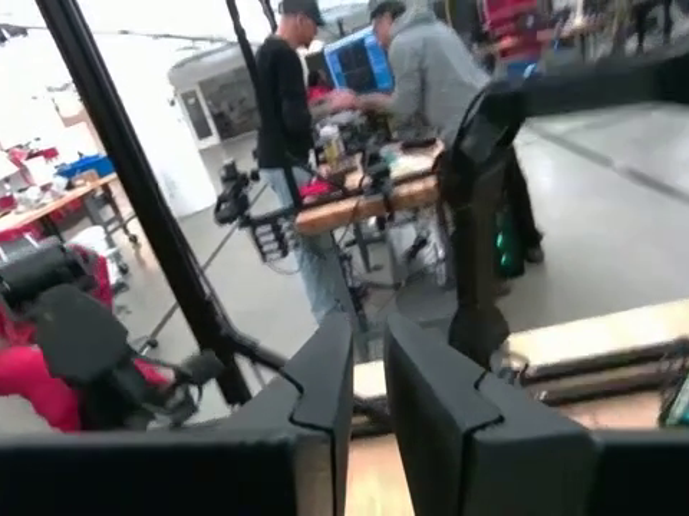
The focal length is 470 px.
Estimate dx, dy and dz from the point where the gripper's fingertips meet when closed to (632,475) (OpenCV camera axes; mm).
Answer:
(15, -1, -74)

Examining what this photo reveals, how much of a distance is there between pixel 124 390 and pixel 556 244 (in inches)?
113.37

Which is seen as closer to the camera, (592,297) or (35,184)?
(592,297)

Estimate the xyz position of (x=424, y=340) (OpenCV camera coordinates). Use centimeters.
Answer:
(1.5, 1.6, 8.9)

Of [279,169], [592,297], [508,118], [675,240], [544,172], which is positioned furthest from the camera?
[544,172]

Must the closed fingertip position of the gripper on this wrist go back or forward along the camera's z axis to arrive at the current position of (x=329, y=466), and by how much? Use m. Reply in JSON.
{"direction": "back", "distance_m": 0.054}

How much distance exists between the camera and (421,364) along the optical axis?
8.0cm

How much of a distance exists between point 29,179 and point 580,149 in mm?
4972

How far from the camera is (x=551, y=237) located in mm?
2946

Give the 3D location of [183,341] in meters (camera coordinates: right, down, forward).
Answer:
(-1.035, 0.536, 2.956)

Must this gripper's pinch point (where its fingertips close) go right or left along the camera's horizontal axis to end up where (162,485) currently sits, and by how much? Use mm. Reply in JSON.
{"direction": "left", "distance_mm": 20}

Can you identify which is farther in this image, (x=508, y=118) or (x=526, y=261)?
(x=526, y=261)

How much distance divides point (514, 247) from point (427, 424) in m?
2.746

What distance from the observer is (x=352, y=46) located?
10.112 feet

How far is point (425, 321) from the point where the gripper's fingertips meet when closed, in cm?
220.4

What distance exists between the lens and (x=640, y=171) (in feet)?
11.233

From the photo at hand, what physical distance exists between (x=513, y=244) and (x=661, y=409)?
2107 mm

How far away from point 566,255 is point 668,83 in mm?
2543

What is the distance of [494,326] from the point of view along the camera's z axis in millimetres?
646

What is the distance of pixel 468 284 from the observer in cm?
61.9

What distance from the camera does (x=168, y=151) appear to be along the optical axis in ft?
17.141

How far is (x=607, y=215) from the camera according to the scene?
9.773ft

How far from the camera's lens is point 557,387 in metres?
0.700

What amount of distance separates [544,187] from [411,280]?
1714 mm

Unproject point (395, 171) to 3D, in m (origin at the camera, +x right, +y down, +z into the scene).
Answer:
(0.217, -0.373, 2.011)

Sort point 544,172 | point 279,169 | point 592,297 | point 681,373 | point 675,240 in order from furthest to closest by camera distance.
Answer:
point 544,172 → point 675,240 → point 592,297 → point 279,169 → point 681,373

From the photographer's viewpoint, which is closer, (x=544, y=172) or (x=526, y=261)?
(x=526, y=261)
